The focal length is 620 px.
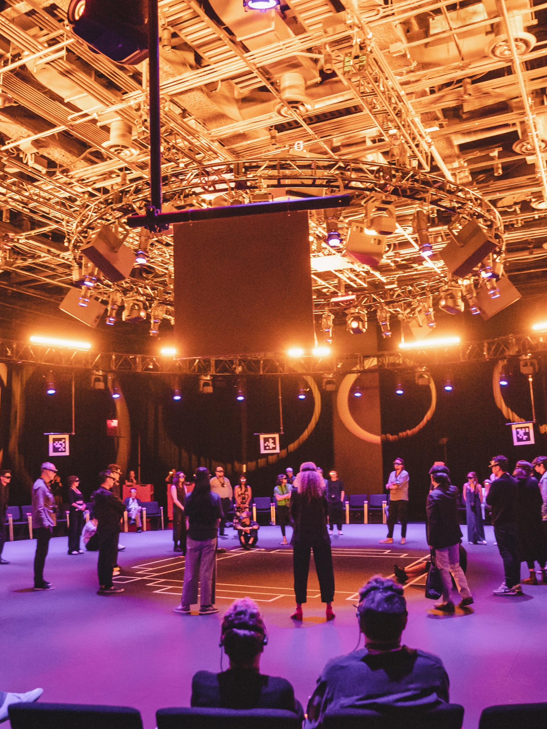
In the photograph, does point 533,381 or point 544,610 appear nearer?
point 544,610

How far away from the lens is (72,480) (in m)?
12.1

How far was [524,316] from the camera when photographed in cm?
1626

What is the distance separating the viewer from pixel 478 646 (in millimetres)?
5436

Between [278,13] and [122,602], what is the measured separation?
6.90m

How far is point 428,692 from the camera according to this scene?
2.30 m

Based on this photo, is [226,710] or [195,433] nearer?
[226,710]

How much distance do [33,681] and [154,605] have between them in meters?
2.90

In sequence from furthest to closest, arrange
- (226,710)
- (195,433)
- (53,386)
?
(195,433), (53,386), (226,710)

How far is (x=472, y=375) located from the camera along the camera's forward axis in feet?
56.0

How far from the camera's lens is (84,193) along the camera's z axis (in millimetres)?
9427

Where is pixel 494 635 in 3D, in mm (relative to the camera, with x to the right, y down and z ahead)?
(2033, 2498, 5765)

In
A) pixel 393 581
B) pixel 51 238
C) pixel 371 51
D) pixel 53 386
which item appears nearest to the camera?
pixel 393 581

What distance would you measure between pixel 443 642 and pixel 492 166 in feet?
23.7

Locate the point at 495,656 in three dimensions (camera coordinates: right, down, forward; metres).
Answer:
(1.83, 2.41, 5.17)

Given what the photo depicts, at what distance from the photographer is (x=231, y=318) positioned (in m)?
3.80

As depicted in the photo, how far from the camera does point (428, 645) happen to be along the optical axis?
550cm

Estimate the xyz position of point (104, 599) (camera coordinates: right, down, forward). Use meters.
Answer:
(-2.18, 3.02, 7.96)

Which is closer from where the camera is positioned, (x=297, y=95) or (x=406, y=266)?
(x=297, y=95)

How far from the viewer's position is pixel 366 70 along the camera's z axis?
621 centimetres

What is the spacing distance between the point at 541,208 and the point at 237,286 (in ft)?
27.2

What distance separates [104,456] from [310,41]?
13900mm

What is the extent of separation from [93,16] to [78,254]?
6444mm
